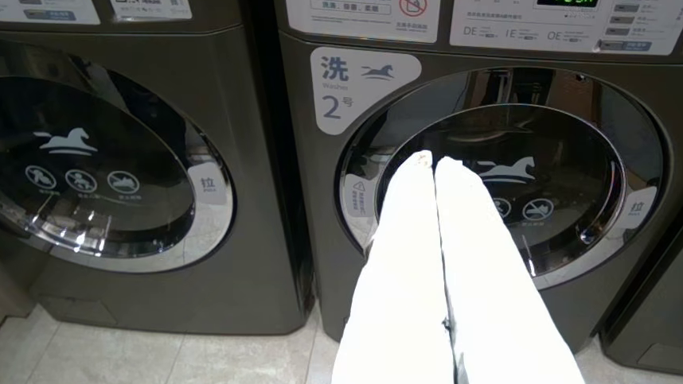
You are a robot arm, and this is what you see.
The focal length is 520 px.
Prompt: What's the spatial distance between point (x=441, y=46) and point (x=297, y=252), in inches? Roughly is fine. Number only.
Response: 25

Prompt: I'd like to know how much farther point (x=263, y=243) is than point (x=441, y=46) from where the camera is. Use inches. Roughly is fine. Number only.
Response: 15

Prompt: Straight-line distance, point (x=666, y=162) to point (x=263, y=243), in inches? Roughly is fine. Number only.
Response: 29

Prompt: In this picture, how far from the camera is point (x=666, y=162), in inches? Roughly is fine. Number only.
Response: 30

Prompt: With point (x=461, y=15) as zero, what's the depth of point (x=598, y=312), in inches? Roughly is fine. Number only.
Response: 18

Prompt: depth of point (x=297, y=252)
Use inches. Roughly is fine. Number only.
Response: 46

Prompt: Estimate the distance from the camera to point (x=249, y=229). Use inches. Roughly is fine. Number only.
Response: 40

